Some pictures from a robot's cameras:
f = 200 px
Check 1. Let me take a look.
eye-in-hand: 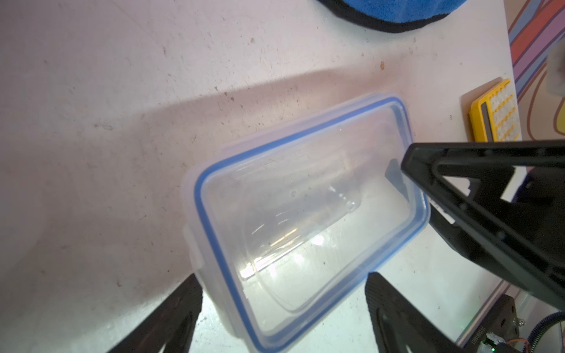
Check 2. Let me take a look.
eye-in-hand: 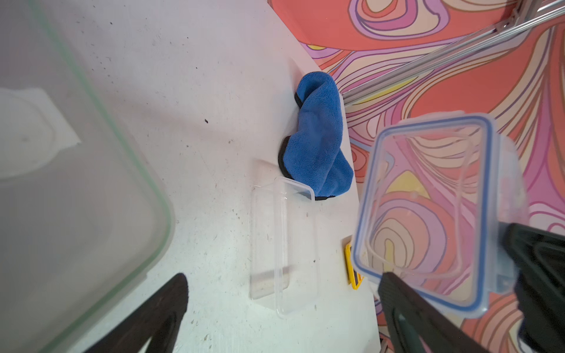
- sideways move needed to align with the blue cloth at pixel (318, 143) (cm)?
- The horizontal offset in the image from the tool tip to the blue cloth at pixel (318, 143) is 6.5 centimeters to the right.
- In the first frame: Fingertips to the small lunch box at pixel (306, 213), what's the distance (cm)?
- The Euclidean distance from the gripper fingertips to the small lunch box at pixel (306, 213) is 6.4 centimeters.
